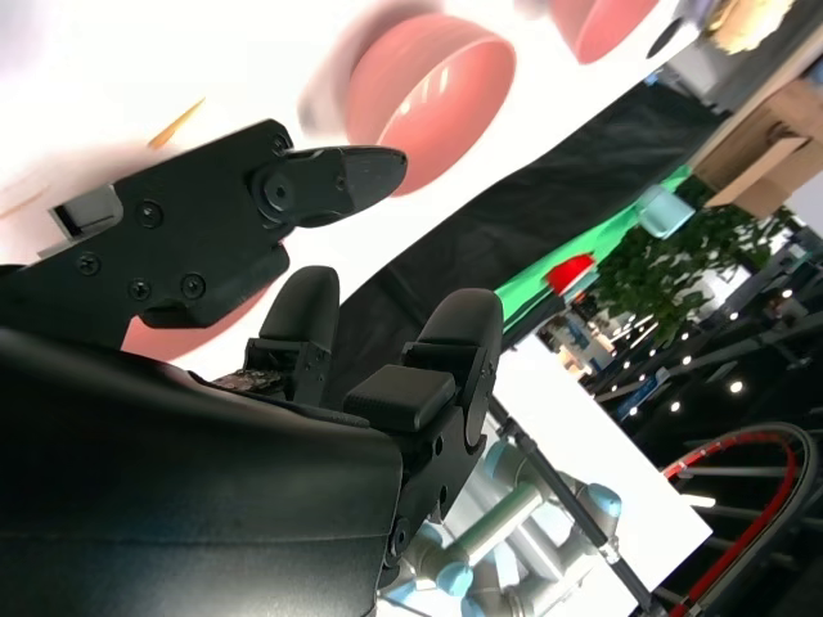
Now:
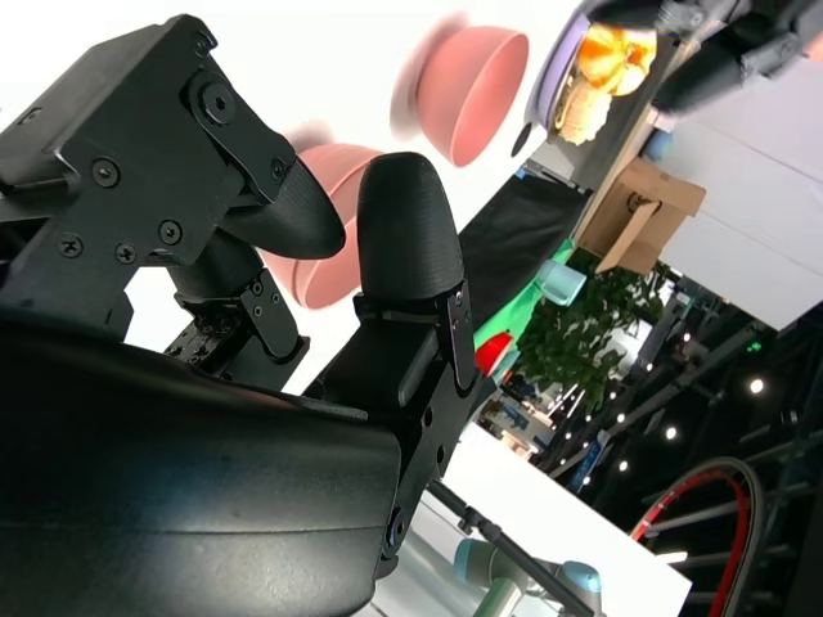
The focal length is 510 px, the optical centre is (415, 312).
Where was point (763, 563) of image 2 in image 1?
[793, 529]
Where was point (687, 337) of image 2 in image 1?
[787, 293]
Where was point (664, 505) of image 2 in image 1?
[706, 453]
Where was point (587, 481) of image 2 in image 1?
[633, 412]
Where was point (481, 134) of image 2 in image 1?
[618, 27]
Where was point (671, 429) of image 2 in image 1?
[738, 384]
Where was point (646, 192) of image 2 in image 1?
[795, 123]
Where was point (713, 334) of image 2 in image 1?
[818, 297]
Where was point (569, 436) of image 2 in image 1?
[627, 365]
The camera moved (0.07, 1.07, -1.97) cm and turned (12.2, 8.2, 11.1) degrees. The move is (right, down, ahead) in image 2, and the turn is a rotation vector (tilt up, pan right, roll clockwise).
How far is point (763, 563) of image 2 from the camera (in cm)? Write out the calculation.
Same point in image 1: (793, 529)
Lens distortion: small
With the camera's turn undone = (793, 529) rotated by (-12.2, -8.2, -11.1) degrees = (764, 567)
Shift in y = 567 - 563 = 4 px, too small to triangulate
Depth by eye ≈ 308.6 cm
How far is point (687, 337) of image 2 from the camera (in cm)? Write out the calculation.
Same point in image 1: (787, 293)
Lens distortion: small
With the camera's turn undone = (787, 293) rotated by (-12.2, -8.2, -11.1) degrees = (686, 340)
Shift in y = 340 - 337 = 3 px, too small to triangulate
Depth by eye ≈ 455.3 cm
